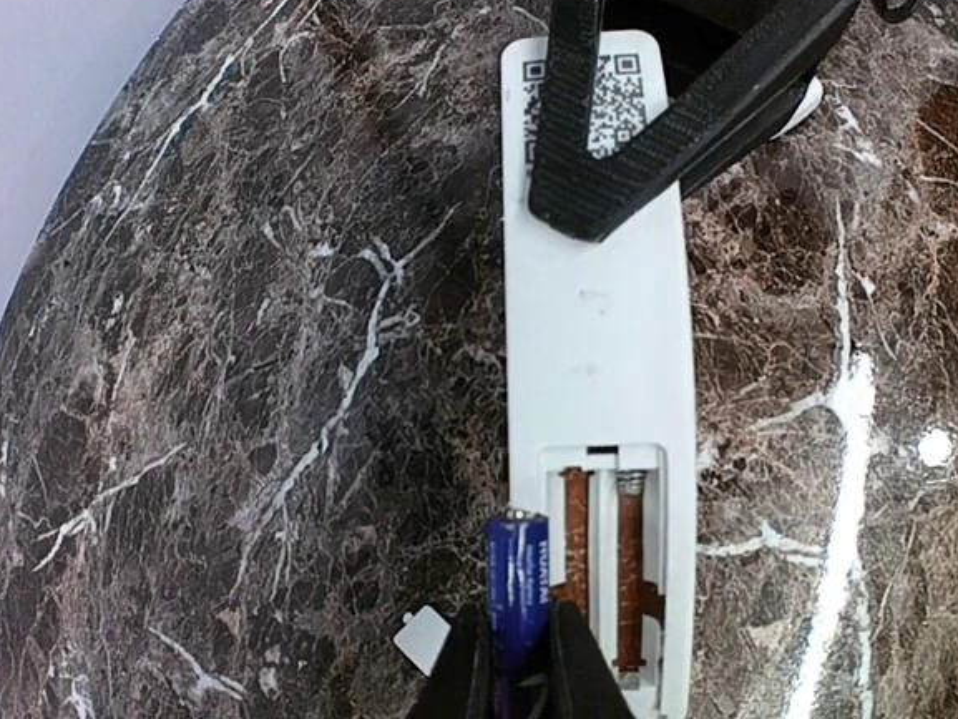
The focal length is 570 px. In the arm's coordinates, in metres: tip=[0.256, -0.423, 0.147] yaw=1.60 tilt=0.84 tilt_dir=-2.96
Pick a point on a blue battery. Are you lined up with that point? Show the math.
Blue battery: pixel (522, 570)
Spot straight below the gripper: (521, 624)
Gap right in the image ≈ 0.002 m
Gap up in the image ≈ 0.010 m
Image right, in the arm's axes = (cos(yaw), sin(yaw)) = (cos(1.60), sin(1.60)) = (-0.029, 1.000)
Image up, in the arm's axes = (-sin(yaw), cos(yaw)) = (-1.000, -0.029)
Move = gap right × image right + gap up × image up = 0.002 × (-0.029, 1.000) + 0.010 × (-1.000, -0.029) = (-0.010, 0.002) m
Target = tip + move = (0.256, -0.423) + (-0.010, 0.002) = (0.246, -0.421) m
Length of the move = √((-0.010)² + 0.002²) = 0.010 m
Lined up (within 0.02 m)? 0.010 < 0.02, so yes
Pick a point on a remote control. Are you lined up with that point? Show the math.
Remote control: pixel (596, 321)
Spot straight below the gripper: (521, 624)
Gap right in the image ≈ 0.017 m
Gap up in the image ≈ 0.054 m
Image right, in the arm's axes = (cos(yaw), sin(yaw)) = (cos(1.60), sin(1.60)) = (-0.029, 1.000)
Image up, in the arm's axes = (-sin(yaw), cos(yaw)) = (-1.000, -0.029)
Move = gap right × image right + gap up × image up = 0.017 × (-0.029, 1.000) + 0.054 × (-1.000, -0.029) = (-0.054, 0.015) m
Target = tip + move = (0.256, -0.423) + (-0.054, 0.015) = (0.202, -0.408) m
Length of the move = √((-0.054)² + 0.015²) = 0.056 m
Lined up (within 0.02 m)? 0.056 ≥ 0.02, so no
